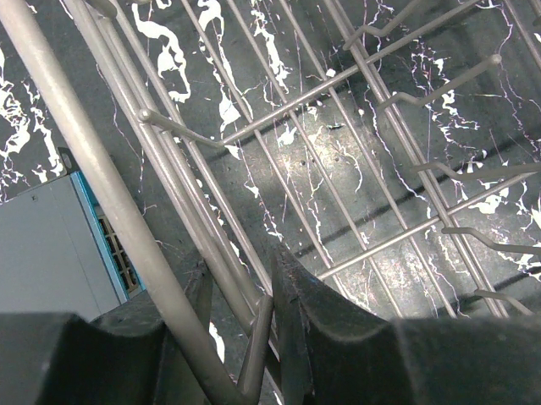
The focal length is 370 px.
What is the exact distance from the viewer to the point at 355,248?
0.904ft

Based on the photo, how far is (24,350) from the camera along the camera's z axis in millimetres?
30

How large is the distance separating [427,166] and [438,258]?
0.07m

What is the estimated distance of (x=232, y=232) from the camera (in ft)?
0.91

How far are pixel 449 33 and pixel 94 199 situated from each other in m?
0.28

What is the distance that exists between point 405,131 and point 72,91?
9.56 inches

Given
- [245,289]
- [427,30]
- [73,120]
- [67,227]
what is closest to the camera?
[73,120]

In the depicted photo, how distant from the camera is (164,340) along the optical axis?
0.06m

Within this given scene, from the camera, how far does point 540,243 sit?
0.27 metres

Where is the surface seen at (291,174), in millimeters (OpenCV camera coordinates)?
(15, -21, 275)

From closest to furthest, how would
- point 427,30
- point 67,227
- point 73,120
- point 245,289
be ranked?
point 73,120 < point 245,289 < point 67,227 < point 427,30

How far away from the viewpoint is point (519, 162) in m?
0.27

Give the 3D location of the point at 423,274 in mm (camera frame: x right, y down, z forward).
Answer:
(112, 53, 275)

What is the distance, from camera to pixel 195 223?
0.396 ft

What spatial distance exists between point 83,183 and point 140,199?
0.162 ft

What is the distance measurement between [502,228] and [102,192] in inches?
11.14

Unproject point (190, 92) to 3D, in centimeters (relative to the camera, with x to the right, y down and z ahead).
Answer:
(-6.1, -8.3, 27.5)

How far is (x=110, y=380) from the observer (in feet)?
0.14

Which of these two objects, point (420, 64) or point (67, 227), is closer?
point (67, 227)

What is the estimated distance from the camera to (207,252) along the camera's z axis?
0.12m

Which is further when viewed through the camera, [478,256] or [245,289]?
[478,256]

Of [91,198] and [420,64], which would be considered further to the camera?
[420,64]

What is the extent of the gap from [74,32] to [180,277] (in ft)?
0.88
